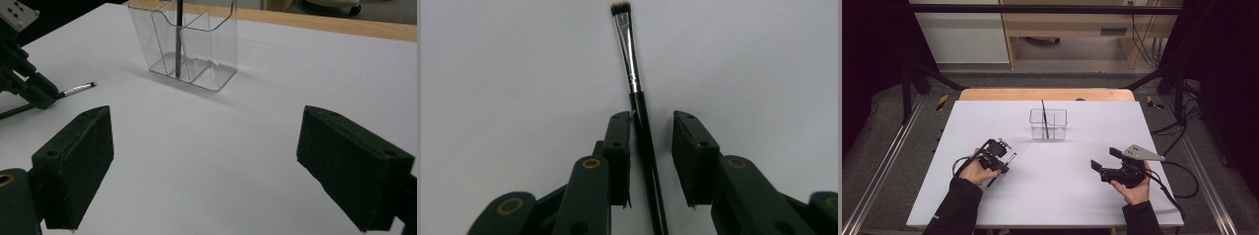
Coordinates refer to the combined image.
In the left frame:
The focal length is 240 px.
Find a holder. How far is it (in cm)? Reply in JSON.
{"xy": [210, 32], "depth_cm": 25.0}
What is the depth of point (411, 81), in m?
0.26
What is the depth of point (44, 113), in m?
0.34
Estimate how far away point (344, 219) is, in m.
0.18
